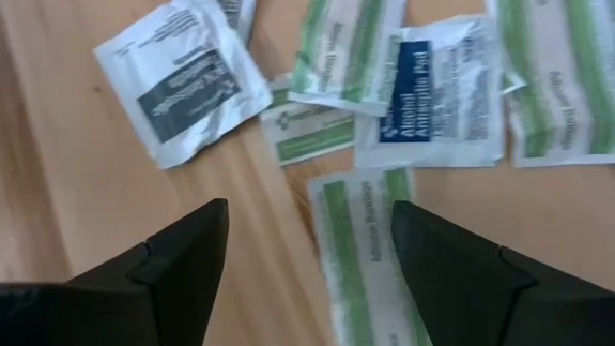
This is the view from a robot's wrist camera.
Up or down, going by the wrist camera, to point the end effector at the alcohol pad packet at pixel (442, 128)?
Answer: up
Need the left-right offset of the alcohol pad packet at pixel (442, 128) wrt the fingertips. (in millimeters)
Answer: 45 millimetres right
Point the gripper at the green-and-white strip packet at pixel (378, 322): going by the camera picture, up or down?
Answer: down
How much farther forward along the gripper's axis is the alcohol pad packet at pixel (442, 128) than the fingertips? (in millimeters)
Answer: 21 millimetres
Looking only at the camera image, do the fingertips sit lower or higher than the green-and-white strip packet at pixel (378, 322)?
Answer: higher
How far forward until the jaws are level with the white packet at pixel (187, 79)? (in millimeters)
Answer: 39 millimetres
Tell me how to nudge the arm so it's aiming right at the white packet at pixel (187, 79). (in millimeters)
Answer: 47 millimetres left / 40 millimetres up
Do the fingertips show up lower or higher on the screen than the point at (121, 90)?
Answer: lower
